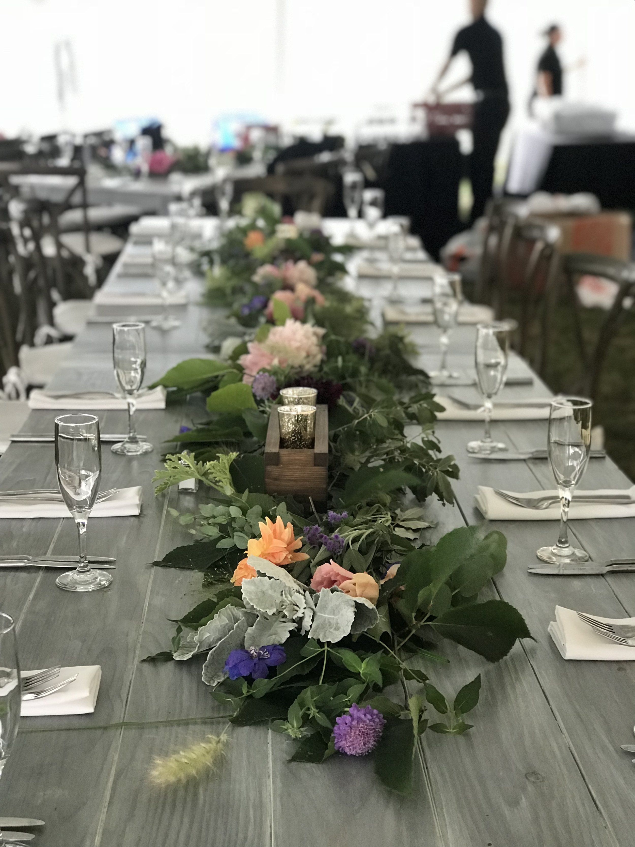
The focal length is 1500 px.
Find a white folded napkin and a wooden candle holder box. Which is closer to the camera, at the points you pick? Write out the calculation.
White folded napkin: pixel (95, 401), depth: about 247.2 cm
Wooden candle holder box: pixel (298, 463), depth: about 188.2 cm
Comparison: 188.2 < 247.2
Closer to the camera: wooden candle holder box
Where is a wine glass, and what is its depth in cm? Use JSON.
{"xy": [79, 490], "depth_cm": 173.8}
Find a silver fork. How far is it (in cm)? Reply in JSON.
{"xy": [49, 689], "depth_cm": 153.1}
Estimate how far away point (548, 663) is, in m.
1.625
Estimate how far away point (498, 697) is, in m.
1.559
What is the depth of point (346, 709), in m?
1.477
